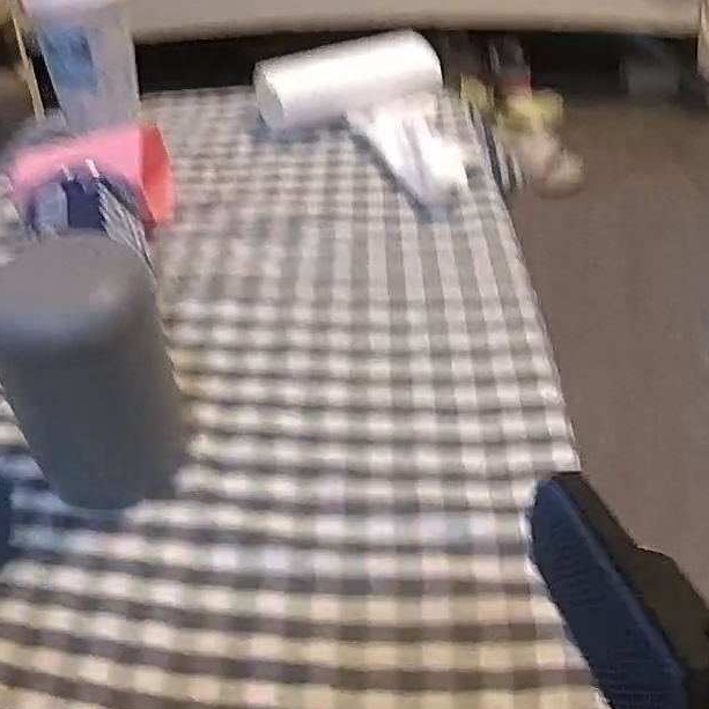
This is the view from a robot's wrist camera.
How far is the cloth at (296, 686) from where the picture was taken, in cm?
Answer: 22.0 centimeters
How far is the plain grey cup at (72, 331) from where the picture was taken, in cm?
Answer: 23.9 centimeters
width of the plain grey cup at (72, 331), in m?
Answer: 0.065 meters
